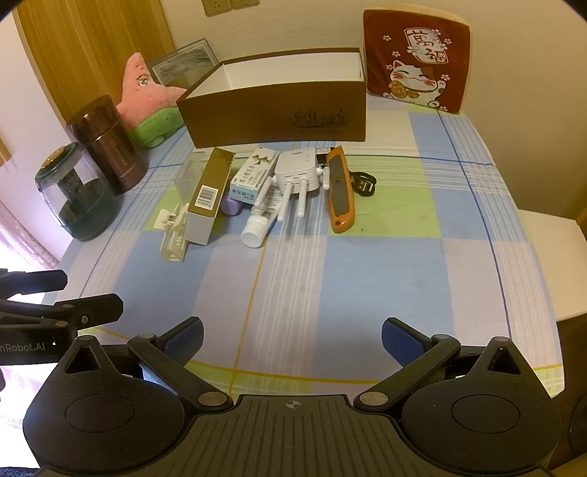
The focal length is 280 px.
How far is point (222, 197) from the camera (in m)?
0.37
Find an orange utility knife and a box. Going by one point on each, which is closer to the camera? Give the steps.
Orange utility knife: at (341, 199), depth: about 34.0 cm
Box: at (300, 95), depth: about 38.9 cm
Compare the depths: 34.0 < 38.9
Closer: orange utility knife
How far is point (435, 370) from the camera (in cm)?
6.8
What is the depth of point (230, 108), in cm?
42.6
